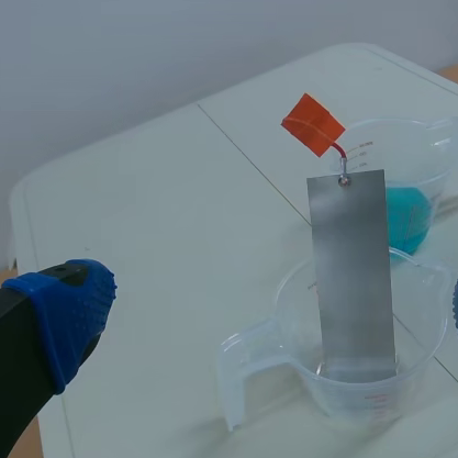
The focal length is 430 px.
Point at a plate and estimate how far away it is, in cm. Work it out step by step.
Position in the image: (353, 269)
Edge pixels: (315, 280), (390, 274)
Size in the image = sqrt((390 - 315)^2 + (280 - 274)^2) = 75 px
Actual size ≈ 4.5 cm
Distance = focal length * actual size / size in the image = 430 * 4.5 / 75 = 25.8 cm
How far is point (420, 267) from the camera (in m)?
0.353
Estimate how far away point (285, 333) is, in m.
0.331
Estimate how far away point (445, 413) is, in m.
0.276
